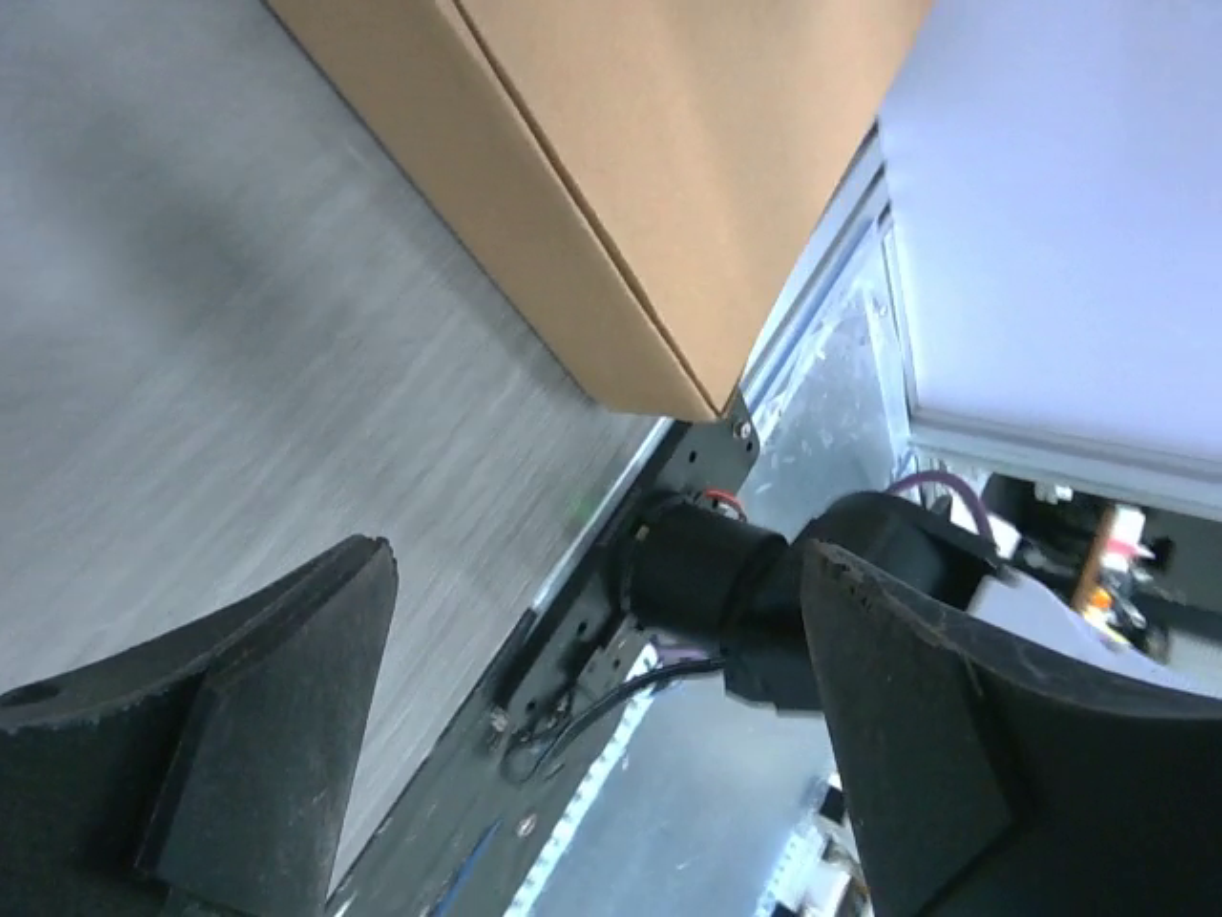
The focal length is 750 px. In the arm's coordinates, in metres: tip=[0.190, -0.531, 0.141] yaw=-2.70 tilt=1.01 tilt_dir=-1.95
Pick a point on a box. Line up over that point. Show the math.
Box: at (634, 161)
Going straight down, the gripper lands at: (291, 456)
Error right in the image ≈ 0.076 m
Error up in the image ≈ 0.084 m
Image right, in the arm's axes = (cos(yaw), sin(yaw)) = (cos(-2.70), sin(-2.70)) = (-0.904, -0.427)
Image up, in the arm's axes = (-sin(yaw), cos(yaw)) = (0.427, -0.904)
Move = error right × image right + error up × image up = 0.076 × (-0.904, -0.427) + 0.084 × (0.427, -0.904) = (-0.033, -0.108) m
Goal = tip + move = (0.190, -0.531) + (-0.033, -0.108) = (0.157, -0.639) m
Length of the move = √((-0.033)² + (-0.108)²) = 0.113 m
Lined up before moving (within 0.02 m)? 0.113 ≥ 0.02, so no
